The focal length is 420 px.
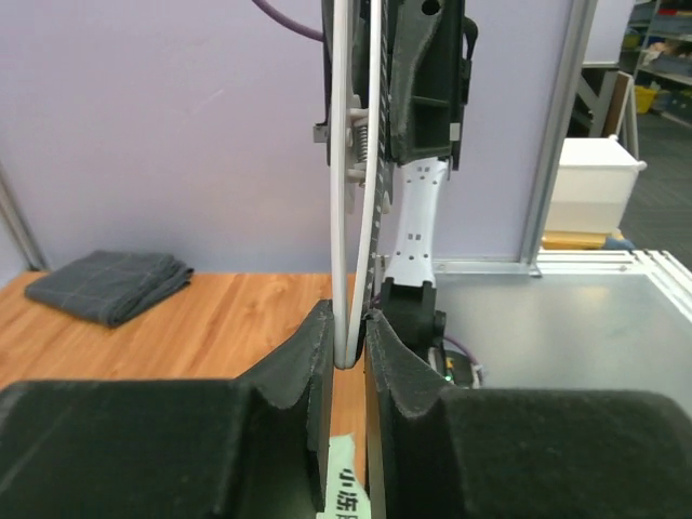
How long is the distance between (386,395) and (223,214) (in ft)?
2.608

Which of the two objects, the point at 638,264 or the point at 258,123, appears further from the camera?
the point at 638,264

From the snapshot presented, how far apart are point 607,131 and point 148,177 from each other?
384.2cm

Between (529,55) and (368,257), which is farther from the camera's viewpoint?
(529,55)

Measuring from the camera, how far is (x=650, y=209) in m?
2.855

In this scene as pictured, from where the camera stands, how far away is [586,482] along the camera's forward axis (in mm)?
30

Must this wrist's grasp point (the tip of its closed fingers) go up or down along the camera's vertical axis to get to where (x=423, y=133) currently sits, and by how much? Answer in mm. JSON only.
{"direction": "up", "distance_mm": 81}

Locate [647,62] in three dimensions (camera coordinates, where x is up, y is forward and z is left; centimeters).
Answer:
(208.9, 433.2, -305.7)

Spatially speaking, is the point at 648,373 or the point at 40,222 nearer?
the point at 648,373

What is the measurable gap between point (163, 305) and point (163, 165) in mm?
256

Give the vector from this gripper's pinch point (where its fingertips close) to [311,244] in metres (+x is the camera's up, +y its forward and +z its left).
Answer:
(0.055, 0.692, 0.080)

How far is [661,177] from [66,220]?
3.932 m

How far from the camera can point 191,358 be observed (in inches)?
24.87

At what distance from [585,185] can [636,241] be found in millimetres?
1132

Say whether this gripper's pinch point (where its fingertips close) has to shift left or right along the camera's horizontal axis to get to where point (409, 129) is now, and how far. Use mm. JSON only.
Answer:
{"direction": "right", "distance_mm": 21}

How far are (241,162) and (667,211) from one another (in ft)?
10.199

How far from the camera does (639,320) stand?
0.677 metres

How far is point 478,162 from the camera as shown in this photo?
0.735m

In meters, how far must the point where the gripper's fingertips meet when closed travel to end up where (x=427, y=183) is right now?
0.429

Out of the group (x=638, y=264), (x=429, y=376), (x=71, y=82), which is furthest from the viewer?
(x=638, y=264)

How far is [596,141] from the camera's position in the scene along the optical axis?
6.089 feet

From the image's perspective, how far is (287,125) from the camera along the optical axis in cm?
72.0

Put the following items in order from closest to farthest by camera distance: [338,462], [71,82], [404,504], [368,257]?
[404,504]
[368,257]
[338,462]
[71,82]

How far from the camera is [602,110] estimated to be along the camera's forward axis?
11.631 feet

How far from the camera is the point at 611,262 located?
81.5cm

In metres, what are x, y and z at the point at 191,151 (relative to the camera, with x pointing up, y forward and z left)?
(0.200, 0.755, 0.289)

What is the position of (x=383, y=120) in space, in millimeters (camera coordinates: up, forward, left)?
(47, 140, -10)
